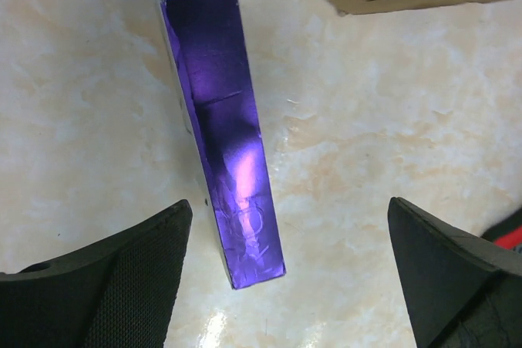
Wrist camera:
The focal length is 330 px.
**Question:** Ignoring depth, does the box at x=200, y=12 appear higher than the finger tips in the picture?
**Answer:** yes

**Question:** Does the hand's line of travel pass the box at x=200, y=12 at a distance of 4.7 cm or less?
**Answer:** no

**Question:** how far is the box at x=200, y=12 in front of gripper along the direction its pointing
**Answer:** around 89 mm

